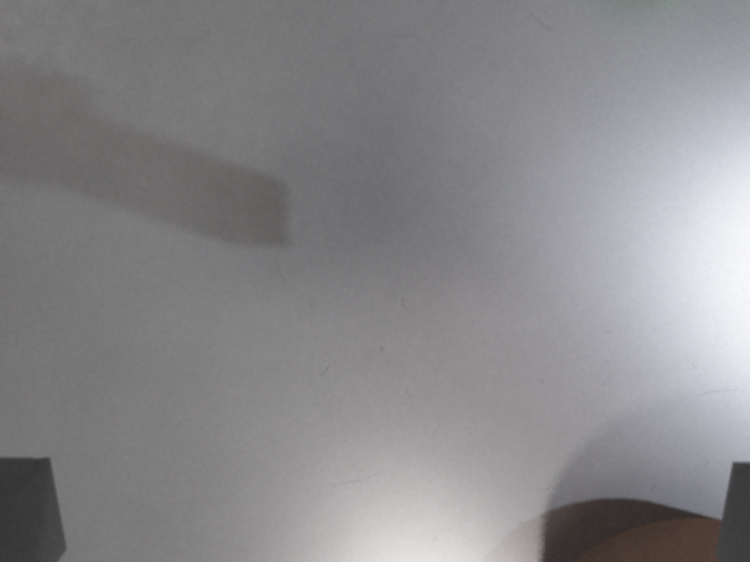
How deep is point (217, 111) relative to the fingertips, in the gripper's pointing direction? To be level with point (217, 111), the gripper must still advance 8.0 centimeters.
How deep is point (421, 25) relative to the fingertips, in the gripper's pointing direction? To be level with point (421, 25), the gripper must still advance 8.0 centimeters.
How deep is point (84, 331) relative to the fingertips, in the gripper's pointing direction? To be level with point (84, 331), the gripper must still advance 8.0 centimeters.
